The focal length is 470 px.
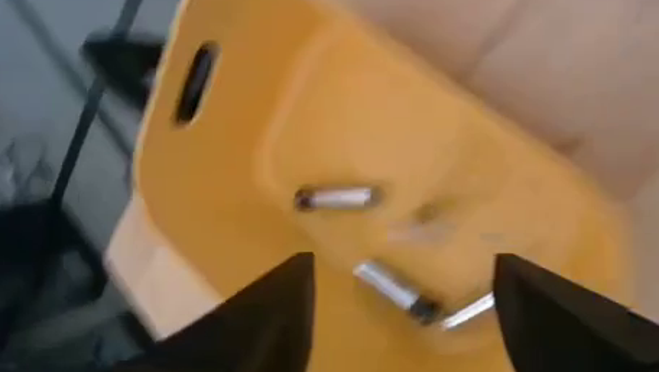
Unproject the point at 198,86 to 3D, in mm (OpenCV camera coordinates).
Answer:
(-63, -48, 233)

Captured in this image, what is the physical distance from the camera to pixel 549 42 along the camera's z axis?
7.61 inches

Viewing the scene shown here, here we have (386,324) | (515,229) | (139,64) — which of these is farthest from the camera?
(139,64)

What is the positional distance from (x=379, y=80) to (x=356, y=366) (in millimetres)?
141

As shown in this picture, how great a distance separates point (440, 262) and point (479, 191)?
44mm

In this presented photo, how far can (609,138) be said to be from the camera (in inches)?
7.31

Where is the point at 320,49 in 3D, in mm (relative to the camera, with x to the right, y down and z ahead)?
(-5, -73, 254)

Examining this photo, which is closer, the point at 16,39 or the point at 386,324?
the point at 386,324

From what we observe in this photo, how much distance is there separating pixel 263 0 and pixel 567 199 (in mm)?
160

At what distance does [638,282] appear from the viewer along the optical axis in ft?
0.617

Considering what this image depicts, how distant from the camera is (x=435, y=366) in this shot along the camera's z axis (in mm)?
235

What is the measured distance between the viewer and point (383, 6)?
234mm

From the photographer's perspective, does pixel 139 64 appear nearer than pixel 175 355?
No

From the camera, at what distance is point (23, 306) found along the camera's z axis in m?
1.753

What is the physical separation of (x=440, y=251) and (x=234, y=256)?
105mm

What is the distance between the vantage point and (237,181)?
0.904ft

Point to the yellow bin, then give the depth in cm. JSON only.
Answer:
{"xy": [379, 207], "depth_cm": 25.3}

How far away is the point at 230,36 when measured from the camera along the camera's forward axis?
219 millimetres
